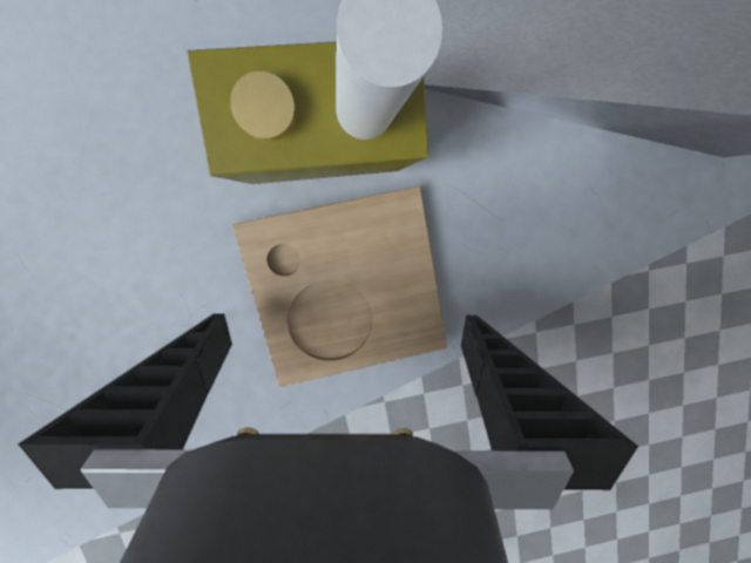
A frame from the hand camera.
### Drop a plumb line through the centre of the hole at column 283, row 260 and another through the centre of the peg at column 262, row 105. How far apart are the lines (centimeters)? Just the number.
5.0

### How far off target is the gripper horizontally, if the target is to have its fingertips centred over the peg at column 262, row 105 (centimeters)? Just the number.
7.7

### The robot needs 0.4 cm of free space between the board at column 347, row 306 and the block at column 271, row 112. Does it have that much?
Yes

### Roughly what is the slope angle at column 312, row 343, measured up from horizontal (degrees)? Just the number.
0

